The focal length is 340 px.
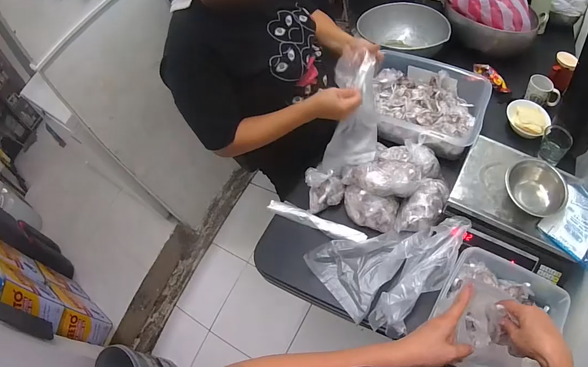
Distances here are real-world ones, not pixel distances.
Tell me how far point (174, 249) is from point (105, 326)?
0.595 meters

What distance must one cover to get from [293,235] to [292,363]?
18.22 inches

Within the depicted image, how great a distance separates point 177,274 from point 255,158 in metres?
1.017

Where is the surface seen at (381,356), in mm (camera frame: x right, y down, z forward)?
(99, 210, 358)

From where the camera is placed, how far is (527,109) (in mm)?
853

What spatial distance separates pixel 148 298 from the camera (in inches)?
61.44

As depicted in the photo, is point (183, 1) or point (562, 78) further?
point (562, 78)

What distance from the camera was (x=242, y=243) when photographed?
179.7 centimetres

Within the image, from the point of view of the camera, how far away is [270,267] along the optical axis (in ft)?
2.717

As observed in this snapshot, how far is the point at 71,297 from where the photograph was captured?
1413 mm

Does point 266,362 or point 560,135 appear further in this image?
point 560,135

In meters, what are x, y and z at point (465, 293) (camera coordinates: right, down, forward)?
(0.238, 0.155, 0.410)

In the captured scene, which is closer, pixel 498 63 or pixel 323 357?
pixel 323 357

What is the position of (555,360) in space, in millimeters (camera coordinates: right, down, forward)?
(305, 212, 269)

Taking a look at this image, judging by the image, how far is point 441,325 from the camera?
0.373m

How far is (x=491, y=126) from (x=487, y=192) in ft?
1.134

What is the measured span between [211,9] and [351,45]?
0.354m

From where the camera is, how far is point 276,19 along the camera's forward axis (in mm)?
689

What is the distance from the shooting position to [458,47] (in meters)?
1.038

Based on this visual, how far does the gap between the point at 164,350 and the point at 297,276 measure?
1.200 metres

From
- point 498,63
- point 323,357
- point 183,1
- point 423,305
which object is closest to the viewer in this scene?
point 323,357

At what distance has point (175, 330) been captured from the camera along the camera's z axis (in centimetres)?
158.7

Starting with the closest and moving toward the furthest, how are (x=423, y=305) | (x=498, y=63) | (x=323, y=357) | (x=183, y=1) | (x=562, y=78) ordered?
(x=323, y=357)
(x=183, y=1)
(x=423, y=305)
(x=562, y=78)
(x=498, y=63)
